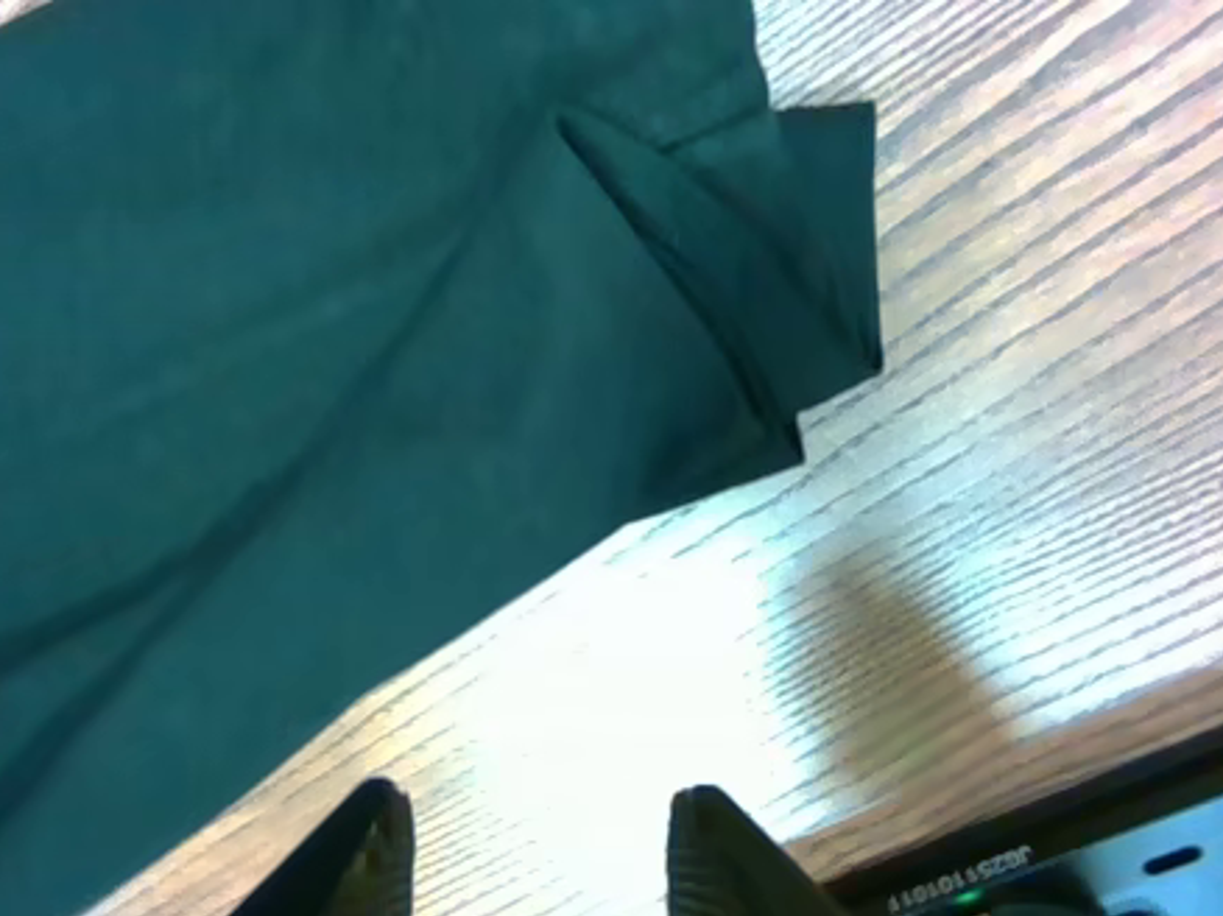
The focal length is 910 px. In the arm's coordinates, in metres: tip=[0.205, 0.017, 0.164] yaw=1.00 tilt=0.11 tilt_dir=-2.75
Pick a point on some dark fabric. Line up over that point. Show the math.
Dark fabric: at (238, 311)
Going straight down, the gripper lands at: (594, 406)
Gap right in the image ≈ -0.101 m
Gap up in the image ≈ 0.024 m
Image right, in the arm's axes = (cos(yaw), sin(yaw)) = (cos(1.00), sin(1.00)) = (0.540, 0.841)
Image up, in the arm's axes = (-sin(yaw), cos(yaw)) = (-0.841, 0.540)
Move = gap right * image right + gap up * image up = -0.101 * (0.540, 0.841) + 0.024 * (-0.841, 0.540) = (-0.075, -0.072) m
New position = tip + move = (0.205, 0.017) + (-0.075, -0.072) = (0.130, -0.055) m
Length of the move = sqrt((-0.075)^2 + (-0.072)^2) = 0.104 m
Lined up before the move (within 0.02 m)? 0.104 >= 0.02, so no
